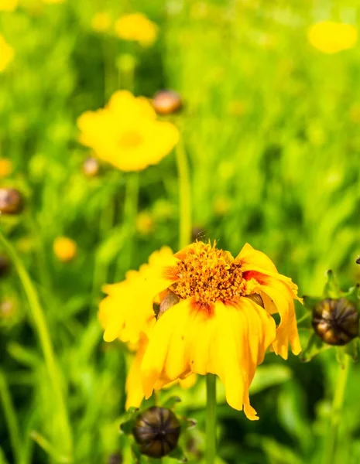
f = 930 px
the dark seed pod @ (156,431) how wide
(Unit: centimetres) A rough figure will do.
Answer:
1
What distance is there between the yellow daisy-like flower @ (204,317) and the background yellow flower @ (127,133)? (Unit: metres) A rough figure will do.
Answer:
0.24
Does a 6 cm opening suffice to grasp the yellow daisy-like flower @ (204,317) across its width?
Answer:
Yes.
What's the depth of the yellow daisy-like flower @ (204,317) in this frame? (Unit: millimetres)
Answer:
171
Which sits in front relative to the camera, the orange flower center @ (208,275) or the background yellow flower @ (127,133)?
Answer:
orange flower center
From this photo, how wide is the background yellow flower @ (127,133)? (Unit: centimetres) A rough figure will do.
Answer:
4
